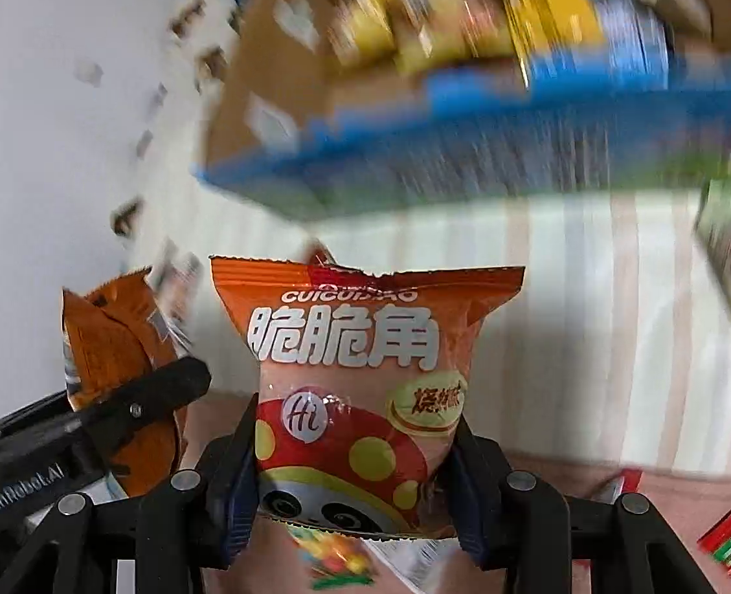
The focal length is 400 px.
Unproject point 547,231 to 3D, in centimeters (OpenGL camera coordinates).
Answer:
(11.0, 3.9, -22.2)

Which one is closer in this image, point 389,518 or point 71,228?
point 389,518

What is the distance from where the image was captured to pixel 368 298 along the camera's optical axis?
0.095m

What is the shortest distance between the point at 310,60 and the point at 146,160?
35.09 inches

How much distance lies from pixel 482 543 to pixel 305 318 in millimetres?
64

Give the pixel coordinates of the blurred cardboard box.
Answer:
[485, 76]

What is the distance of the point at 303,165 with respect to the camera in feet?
0.652

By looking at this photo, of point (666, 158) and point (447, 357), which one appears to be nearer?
point (447, 357)

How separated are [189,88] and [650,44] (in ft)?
3.837

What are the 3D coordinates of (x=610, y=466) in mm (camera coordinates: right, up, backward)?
(140, -97, -181)

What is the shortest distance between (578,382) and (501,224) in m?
0.108

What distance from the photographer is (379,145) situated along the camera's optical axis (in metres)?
0.173

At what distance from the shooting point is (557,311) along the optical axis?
214 mm

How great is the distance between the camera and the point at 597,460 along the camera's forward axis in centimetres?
18.6

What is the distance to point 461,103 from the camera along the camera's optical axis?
135 millimetres

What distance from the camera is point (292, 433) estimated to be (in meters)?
0.084

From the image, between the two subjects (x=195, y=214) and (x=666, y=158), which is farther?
(x=195, y=214)

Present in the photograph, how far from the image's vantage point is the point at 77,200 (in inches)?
33.76
